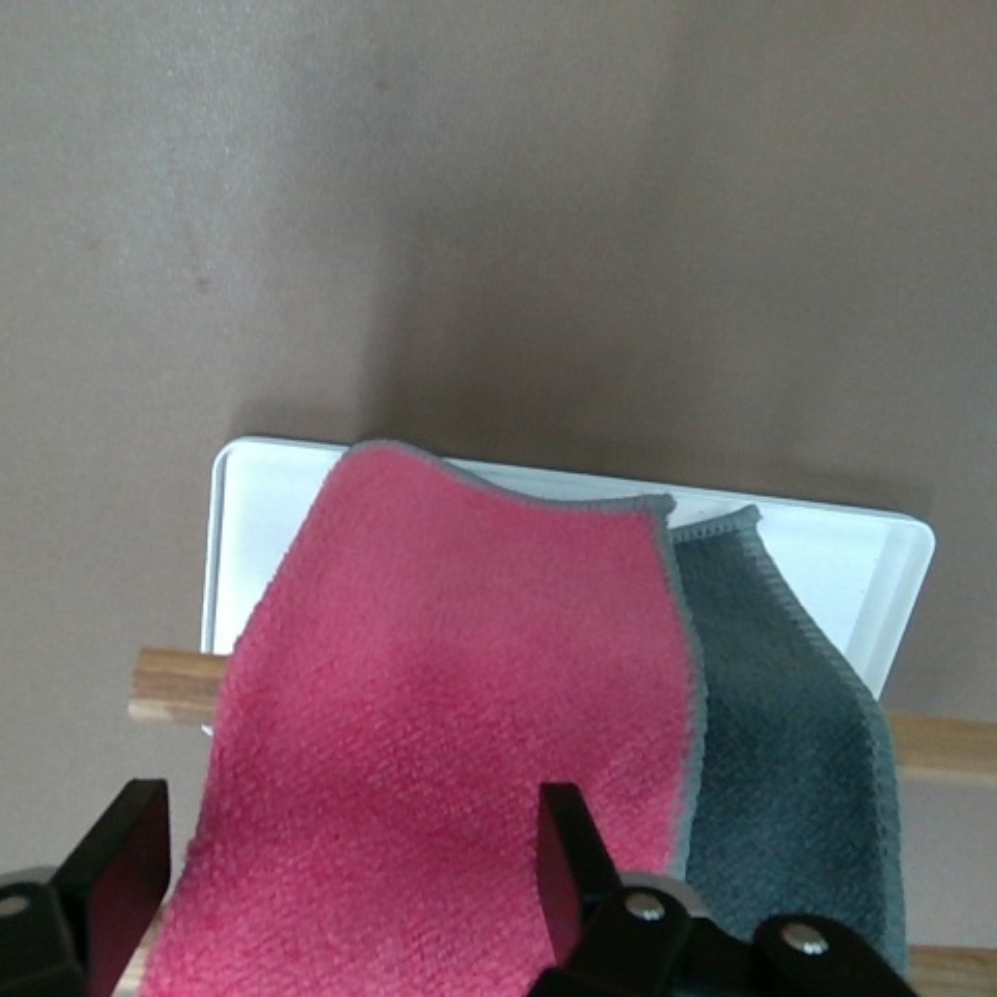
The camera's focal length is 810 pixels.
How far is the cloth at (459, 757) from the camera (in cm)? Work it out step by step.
True size ~ 9.4 cm
Endpoints: (218, 709), (691, 804)
Size in pixels = sqrt((691 - 218)**2 + (804 - 709)**2) = 482 px
Distance from the camera = focal length * true size / size in pixels = 810 * 9.4 / 482 = 15.8 cm
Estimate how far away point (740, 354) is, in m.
0.25
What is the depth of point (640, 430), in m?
0.26
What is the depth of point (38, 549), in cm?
25.6
